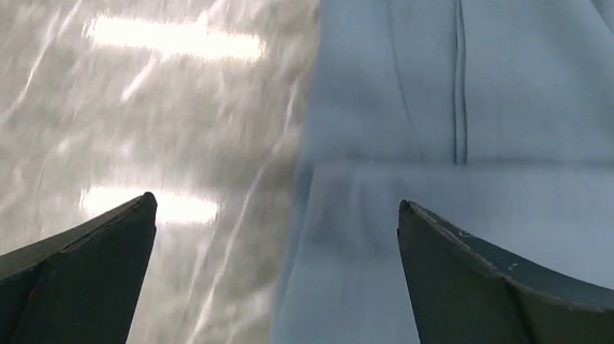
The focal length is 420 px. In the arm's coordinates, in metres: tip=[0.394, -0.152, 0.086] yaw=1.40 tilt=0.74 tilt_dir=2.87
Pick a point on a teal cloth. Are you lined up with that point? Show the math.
Teal cloth: at (479, 16)
Spot straight below the gripper: (270, 171)
Error right in the image ≈ 0.105 m
Error up in the image ≈ 0.079 m
Image right, in the arm's axes = (cos(yaw), sin(yaw)) = (cos(1.40), sin(1.40)) = (0.170, 0.985)
Image up, in the arm's axes = (-sin(yaw), cos(yaw)) = (-0.985, 0.170)
Move = error right * image right + error up * image up = 0.105 * (0.170, 0.985) + 0.079 * (-0.985, 0.170) = (-0.060, 0.117) m
Target = tip + move = (0.394, -0.152) + (-0.060, 0.117) = (0.334, -0.035) m
Length of the move = sqrt((-0.060)^2 + 0.117^2) = 0.131 m
Lined up (within 0.02 m)? 0.131 >= 0.02, so no
